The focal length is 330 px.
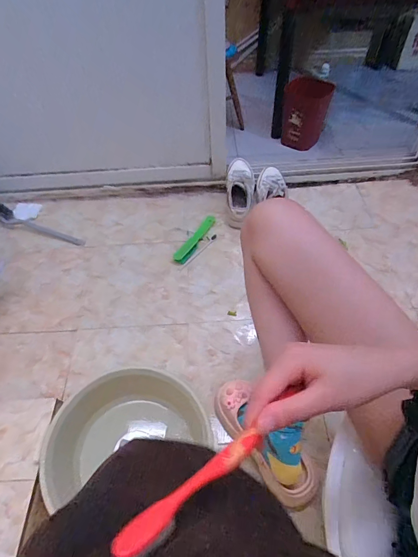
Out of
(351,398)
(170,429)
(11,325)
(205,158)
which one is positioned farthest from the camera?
(205,158)

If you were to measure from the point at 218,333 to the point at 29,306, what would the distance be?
0.530m

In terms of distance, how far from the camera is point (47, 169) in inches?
44.33

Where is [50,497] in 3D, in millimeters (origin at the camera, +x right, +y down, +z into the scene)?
(-262, 362, 551)

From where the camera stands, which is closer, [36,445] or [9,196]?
[36,445]

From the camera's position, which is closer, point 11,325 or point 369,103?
point 11,325

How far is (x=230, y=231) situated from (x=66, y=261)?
1.698 ft

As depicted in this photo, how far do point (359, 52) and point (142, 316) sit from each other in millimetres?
2252

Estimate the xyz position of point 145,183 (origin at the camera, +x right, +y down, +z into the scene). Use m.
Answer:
(-0.221, -0.332, 1.161)

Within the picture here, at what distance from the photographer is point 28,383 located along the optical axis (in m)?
0.784

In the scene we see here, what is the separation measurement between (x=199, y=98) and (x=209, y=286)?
533 mm

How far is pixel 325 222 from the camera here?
1.084m

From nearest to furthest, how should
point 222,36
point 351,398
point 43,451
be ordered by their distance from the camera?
point 351,398 → point 43,451 → point 222,36

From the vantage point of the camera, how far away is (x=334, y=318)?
20.53 inches

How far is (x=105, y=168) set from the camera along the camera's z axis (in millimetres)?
1133

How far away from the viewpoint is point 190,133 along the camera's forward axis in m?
1.028

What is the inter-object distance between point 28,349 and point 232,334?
0.524 metres

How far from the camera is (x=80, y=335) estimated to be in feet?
2.869

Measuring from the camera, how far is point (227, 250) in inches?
39.89

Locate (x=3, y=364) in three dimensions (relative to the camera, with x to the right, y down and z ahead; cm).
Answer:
(-50.6, 21.1, 82.1)

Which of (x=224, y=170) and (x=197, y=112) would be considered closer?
(x=197, y=112)

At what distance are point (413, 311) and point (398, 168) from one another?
1.907 feet

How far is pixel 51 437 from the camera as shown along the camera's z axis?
61.5 centimetres
